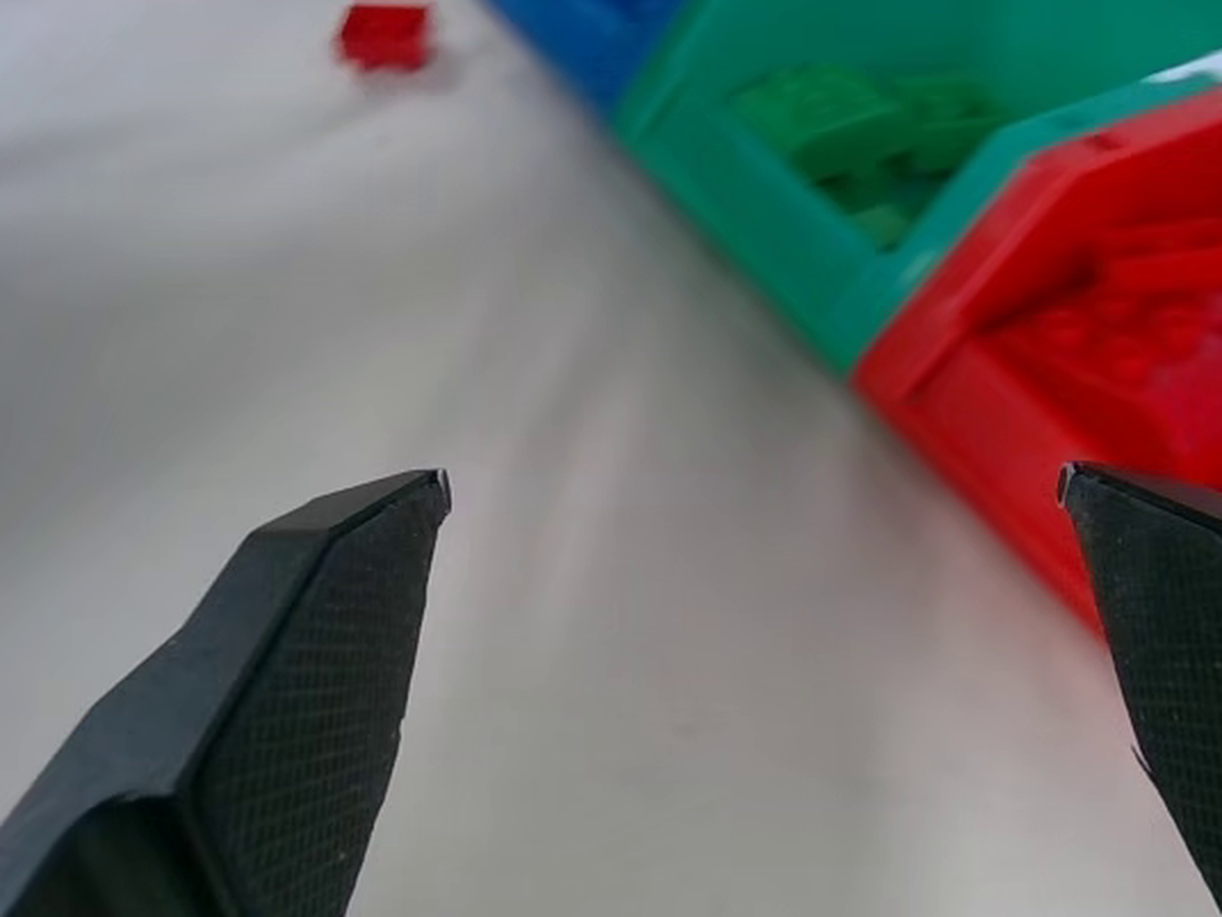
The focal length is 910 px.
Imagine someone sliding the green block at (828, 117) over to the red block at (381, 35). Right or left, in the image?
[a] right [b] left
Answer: b
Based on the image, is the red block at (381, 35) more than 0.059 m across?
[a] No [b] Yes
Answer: a
